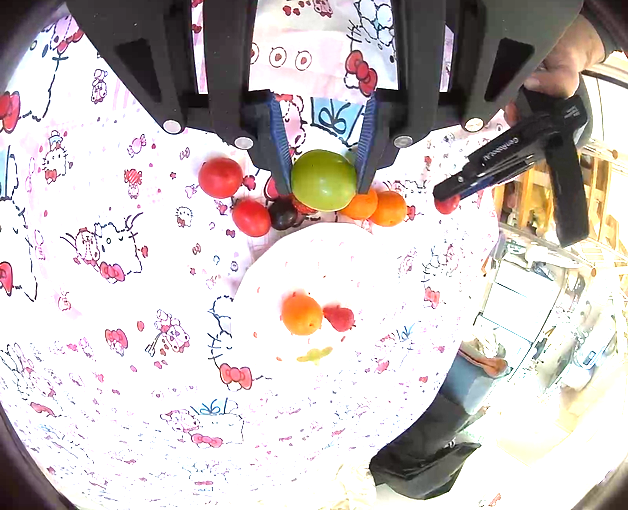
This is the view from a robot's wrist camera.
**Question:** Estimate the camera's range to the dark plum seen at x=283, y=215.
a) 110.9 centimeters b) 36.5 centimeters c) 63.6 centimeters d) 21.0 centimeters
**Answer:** d

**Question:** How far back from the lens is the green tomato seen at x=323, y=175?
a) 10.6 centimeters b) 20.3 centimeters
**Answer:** a

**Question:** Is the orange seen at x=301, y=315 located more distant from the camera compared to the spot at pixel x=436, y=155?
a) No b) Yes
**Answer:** a

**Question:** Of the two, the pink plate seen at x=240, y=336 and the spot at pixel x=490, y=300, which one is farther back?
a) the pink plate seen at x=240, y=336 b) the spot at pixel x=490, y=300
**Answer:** b

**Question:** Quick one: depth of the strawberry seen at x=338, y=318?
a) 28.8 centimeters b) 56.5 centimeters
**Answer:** a

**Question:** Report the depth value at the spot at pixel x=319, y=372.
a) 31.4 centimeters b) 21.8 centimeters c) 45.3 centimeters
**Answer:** a

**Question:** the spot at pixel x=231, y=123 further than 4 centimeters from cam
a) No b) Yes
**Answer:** b

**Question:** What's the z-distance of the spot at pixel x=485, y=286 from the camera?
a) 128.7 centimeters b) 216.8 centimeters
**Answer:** b

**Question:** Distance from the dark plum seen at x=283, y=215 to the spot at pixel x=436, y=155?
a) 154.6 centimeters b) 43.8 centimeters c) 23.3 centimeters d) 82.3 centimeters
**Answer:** c

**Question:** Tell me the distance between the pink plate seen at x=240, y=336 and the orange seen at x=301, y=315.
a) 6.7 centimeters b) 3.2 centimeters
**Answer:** a

